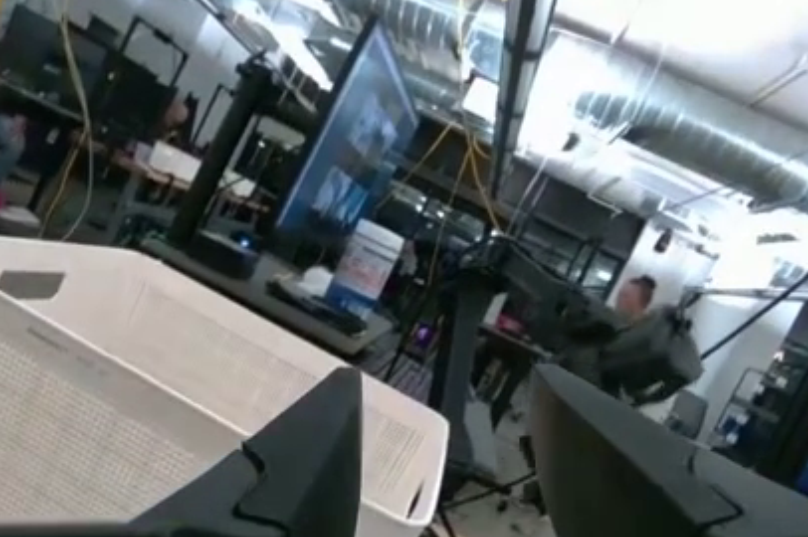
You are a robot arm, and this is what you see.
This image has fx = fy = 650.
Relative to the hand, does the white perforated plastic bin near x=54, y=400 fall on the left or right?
Left, that's it.
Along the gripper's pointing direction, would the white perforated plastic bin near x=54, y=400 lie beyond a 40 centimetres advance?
No
